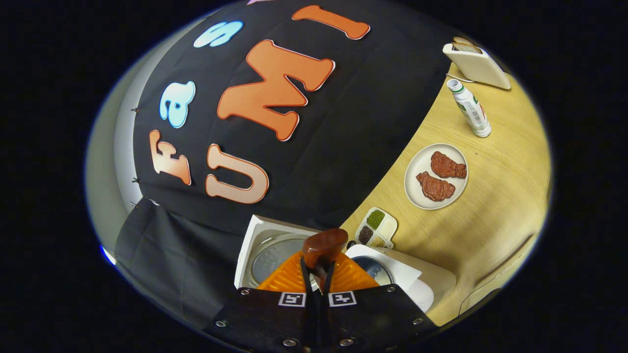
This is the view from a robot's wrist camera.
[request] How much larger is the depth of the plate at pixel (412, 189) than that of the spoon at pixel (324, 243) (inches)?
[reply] roughly 12.3 inches
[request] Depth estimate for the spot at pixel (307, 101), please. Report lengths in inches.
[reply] roughly 19.1 inches
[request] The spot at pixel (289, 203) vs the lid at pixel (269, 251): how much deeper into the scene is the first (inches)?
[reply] roughly 18.8 inches
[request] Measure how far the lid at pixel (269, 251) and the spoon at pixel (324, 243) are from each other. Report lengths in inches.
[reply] roughly 9.2 inches
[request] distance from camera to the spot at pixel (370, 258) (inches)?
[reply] roughly 10.3 inches
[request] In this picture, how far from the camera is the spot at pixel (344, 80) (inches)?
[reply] roughly 17.3 inches
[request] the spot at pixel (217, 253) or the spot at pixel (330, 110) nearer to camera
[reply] the spot at pixel (330, 110)
